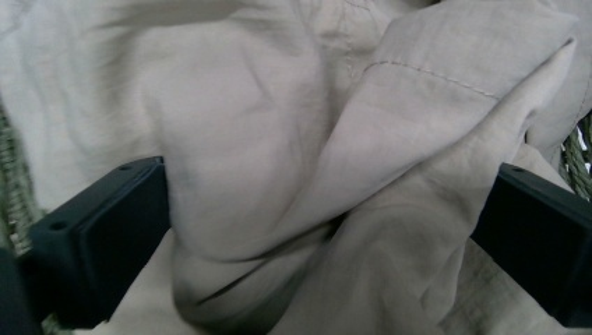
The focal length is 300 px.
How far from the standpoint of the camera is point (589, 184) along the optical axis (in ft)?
0.38

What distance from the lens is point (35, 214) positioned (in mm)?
151

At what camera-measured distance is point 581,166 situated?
0.387 ft

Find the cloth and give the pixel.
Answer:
(307, 159)

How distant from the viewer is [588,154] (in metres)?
0.12

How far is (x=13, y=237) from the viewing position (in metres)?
0.15

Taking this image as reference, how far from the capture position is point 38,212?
151 millimetres

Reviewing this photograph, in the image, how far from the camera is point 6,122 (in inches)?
5.96

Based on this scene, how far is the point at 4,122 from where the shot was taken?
151mm
